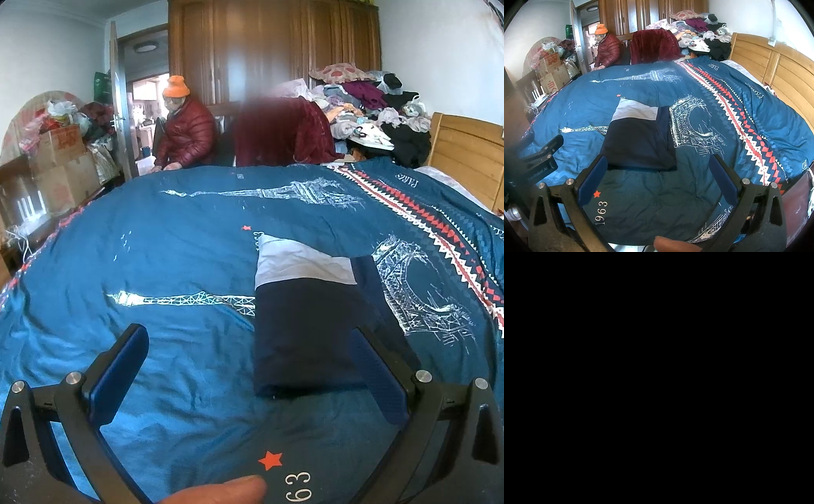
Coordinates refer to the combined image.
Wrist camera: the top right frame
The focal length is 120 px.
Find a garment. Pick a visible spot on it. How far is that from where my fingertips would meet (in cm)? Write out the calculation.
Where the fingertips would meet: at (657, 156), depth ≈ 12.9 cm
Garment: at (639, 143), depth ≈ 39.8 cm
Forward = object depth − fingertip depth = 39.8 − 12.9 = 26.9 cm
Right of the fingertips ≈ -5.9 cm
Down from the fingertips ≈ 3.3 cm
Total distance = √(forward² + right² + down²) = √(26.9² + (-5.9)² + 3.3²) = 27.7 cm
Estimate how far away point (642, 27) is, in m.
1.558
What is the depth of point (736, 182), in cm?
6.3
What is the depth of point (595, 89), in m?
0.794
